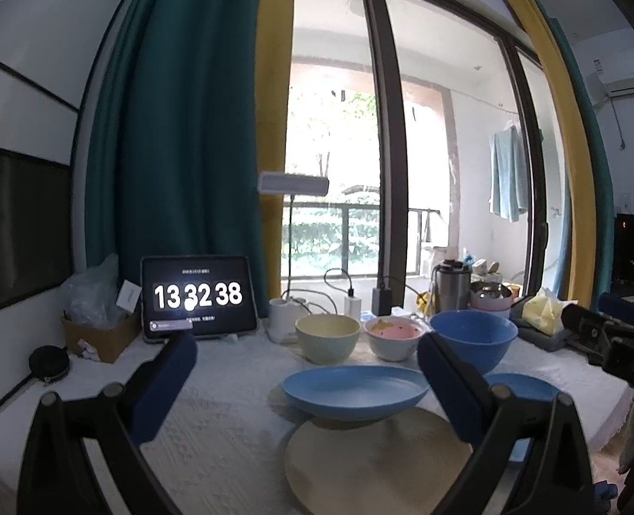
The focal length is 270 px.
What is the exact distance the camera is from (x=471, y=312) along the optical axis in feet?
1.50

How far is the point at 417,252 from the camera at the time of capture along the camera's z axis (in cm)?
245.3

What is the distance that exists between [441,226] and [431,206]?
22.9 centimetres

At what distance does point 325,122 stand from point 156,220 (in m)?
1.80

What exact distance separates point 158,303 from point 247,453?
1.185 feet

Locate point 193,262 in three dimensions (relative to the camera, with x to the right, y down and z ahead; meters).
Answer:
(-0.265, 0.010, 0.535)

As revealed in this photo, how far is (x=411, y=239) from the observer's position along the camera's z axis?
2454 mm

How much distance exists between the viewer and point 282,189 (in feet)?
1.73

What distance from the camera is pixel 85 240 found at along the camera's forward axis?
1.431 feet

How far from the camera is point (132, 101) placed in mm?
441

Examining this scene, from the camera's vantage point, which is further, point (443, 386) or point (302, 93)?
point (302, 93)

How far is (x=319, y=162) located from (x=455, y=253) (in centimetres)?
155.0

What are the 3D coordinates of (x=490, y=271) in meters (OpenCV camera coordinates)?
(0.506, 0.038, 0.658)

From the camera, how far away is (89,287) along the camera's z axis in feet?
1.09

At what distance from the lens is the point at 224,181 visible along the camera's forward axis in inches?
21.24

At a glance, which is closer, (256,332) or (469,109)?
(256,332)

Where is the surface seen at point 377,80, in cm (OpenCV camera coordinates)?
(21.0, -58.9, 73.4)

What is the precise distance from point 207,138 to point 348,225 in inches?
72.01

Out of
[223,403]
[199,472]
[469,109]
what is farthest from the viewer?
[469,109]

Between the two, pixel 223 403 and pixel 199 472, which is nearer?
pixel 199 472

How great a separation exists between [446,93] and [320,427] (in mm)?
2905

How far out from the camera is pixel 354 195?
2.25m

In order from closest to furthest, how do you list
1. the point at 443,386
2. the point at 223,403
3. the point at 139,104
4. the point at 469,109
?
the point at 443,386 < the point at 223,403 < the point at 139,104 < the point at 469,109
